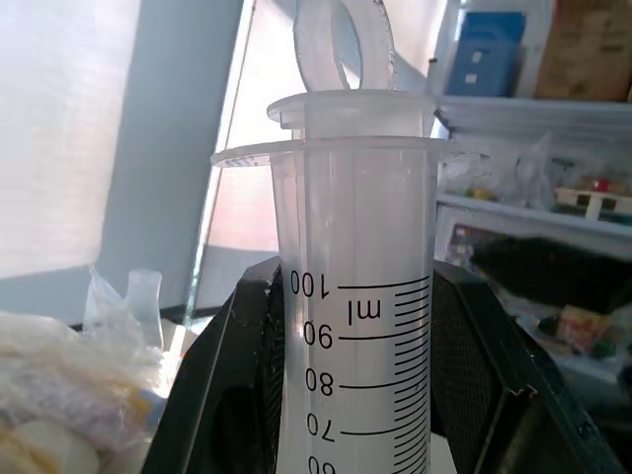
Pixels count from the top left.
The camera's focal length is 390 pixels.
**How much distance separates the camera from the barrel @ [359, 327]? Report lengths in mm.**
81 mm

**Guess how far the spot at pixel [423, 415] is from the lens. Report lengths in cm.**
9.1 cm

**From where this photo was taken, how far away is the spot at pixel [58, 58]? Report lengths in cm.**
68.1 cm

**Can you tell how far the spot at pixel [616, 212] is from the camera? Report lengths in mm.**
1217 mm

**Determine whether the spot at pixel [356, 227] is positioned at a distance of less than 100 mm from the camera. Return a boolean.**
true

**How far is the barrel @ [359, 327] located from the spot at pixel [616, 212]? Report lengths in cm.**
147.9 cm

